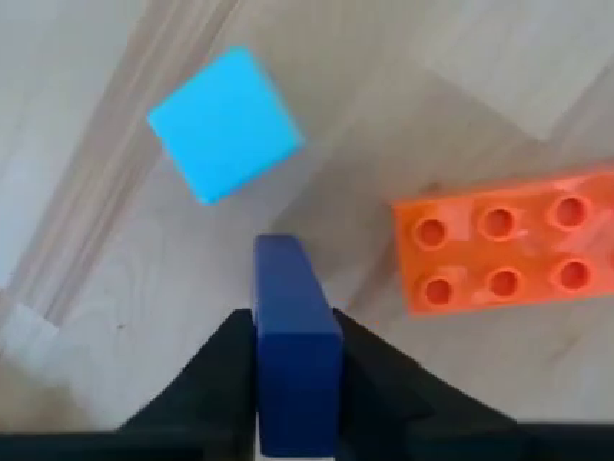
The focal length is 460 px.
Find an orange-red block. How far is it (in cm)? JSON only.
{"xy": [567, 236], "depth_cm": 11.8}
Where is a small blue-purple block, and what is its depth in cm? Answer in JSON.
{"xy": [301, 337], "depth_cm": 7.8}
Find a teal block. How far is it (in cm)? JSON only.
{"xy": [223, 126], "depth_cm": 11.2}
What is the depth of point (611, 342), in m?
0.14
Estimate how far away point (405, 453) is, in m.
0.06
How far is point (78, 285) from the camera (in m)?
0.17
